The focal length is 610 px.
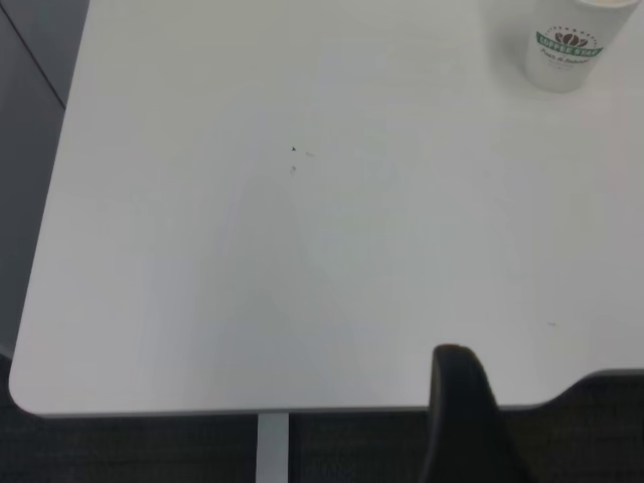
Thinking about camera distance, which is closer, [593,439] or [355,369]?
[355,369]

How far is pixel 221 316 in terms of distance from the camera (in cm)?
50.9

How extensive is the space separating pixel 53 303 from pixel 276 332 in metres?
0.189

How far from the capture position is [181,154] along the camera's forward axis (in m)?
0.579

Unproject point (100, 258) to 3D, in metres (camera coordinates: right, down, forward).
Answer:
(-0.198, 0.008, 0.536)

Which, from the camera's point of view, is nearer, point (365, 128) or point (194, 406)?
point (194, 406)

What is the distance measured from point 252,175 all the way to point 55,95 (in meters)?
0.451

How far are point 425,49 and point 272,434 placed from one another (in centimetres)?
88.9

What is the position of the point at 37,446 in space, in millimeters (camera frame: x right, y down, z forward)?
(-606, 412, 1297)

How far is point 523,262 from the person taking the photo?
51.9cm

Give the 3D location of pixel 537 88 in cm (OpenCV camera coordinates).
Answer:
(20.0, -15.4, 59.5)

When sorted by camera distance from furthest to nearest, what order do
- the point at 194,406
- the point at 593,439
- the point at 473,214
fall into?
the point at 593,439 > the point at 473,214 > the point at 194,406

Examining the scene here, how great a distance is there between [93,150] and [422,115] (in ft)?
1.024

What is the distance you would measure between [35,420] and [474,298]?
1146mm

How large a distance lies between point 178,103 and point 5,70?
294mm

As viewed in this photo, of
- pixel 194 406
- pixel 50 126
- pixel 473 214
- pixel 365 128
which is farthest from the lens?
pixel 50 126

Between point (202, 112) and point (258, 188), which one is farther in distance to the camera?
point (202, 112)

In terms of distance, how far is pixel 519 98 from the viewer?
1.939 feet

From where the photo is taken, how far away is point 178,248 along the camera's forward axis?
0.537 m

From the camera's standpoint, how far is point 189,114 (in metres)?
0.598

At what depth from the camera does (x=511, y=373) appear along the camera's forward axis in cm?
48.0

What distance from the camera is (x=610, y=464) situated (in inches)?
48.69

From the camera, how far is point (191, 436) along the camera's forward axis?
1.288 metres
